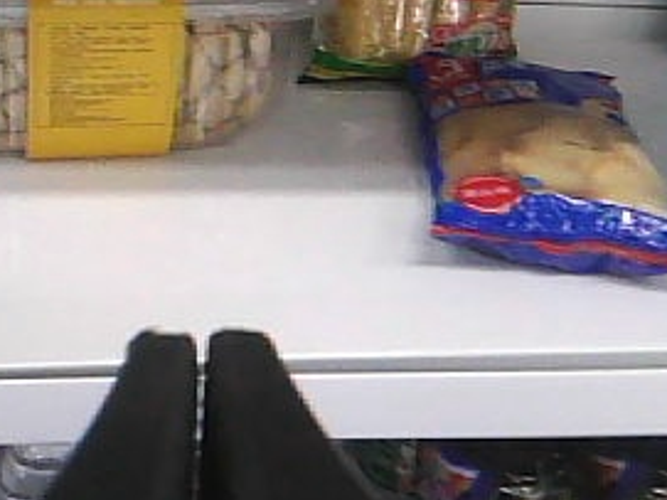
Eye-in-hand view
Q: Estimate the real-world distance between point <57, 449> and point <148, 240>. I need it in cm. No need to be exact.
A: approx. 10 centimeters
Q: Compute the depth of point <57, 449> in camera coordinates. I need it in cm. No need to be exact.
A: approx. 52 centimeters
Q: Give me the direct distance from point <429, 496> to point <439, 444>. I need it in cm. No need to be exact.
A: approx. 3 centimeters
Q: Depth to point <148, 240>, please. I need it in cm. No need to be exact.
A: approx. 53 centimeters
